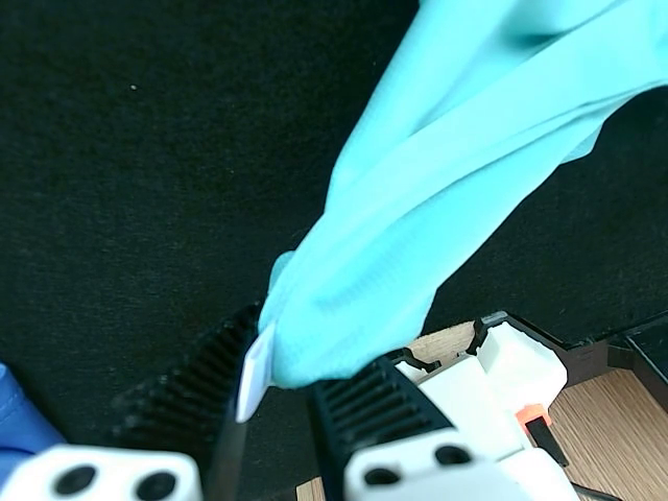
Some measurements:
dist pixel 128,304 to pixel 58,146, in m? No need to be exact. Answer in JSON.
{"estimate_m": 0.07}

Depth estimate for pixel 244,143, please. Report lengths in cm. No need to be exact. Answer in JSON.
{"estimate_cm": 16}

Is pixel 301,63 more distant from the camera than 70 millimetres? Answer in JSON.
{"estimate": true}

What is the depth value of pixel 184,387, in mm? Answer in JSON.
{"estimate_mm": 93}

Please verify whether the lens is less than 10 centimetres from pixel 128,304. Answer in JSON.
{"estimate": false}

